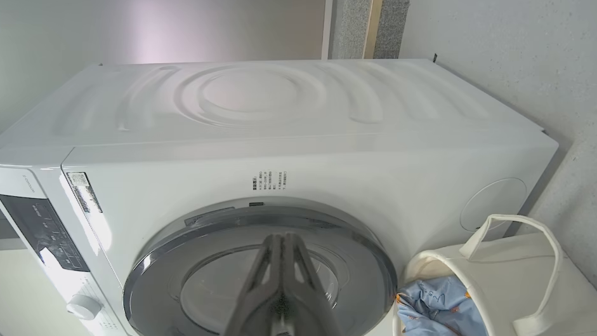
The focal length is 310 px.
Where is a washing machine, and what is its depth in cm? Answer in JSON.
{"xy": [174, 161], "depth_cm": 41.5}
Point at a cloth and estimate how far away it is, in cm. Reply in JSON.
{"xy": [445, 329], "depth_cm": 48.9}
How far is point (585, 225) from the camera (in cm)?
45.4
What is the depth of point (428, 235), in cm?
55.1
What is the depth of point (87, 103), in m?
0.565
